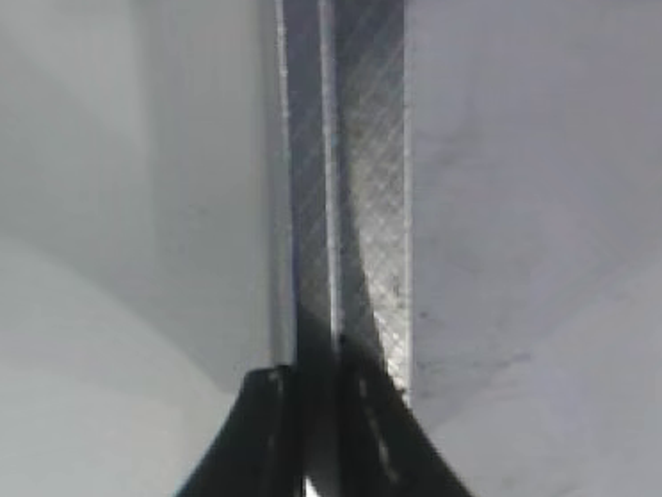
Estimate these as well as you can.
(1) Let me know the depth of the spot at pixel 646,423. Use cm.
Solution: approximately 14.3 centimeters
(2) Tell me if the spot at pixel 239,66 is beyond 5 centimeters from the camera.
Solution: yes
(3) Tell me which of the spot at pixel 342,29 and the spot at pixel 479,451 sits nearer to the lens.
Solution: the spot at pixel 342,29
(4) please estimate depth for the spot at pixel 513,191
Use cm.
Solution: approximately 12.2 centimeters
